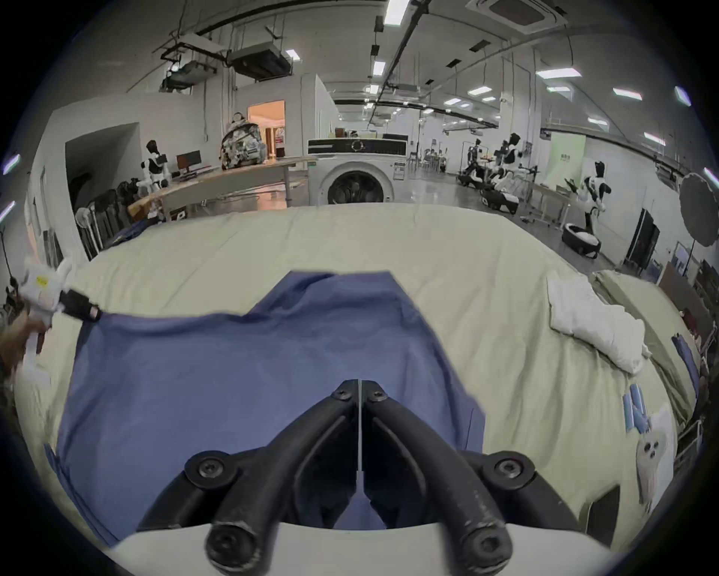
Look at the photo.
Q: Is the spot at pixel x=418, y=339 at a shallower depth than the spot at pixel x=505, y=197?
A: yep
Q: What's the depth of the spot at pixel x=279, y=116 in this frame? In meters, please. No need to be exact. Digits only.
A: 4.55
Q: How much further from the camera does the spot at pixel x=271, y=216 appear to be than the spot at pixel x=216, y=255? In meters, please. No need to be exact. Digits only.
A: 0.22
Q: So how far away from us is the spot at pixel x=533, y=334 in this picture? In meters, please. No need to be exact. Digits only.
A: 0.26
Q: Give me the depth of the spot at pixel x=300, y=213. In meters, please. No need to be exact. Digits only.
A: 0.66
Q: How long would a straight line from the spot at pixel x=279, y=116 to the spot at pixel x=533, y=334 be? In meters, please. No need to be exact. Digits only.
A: 7.06
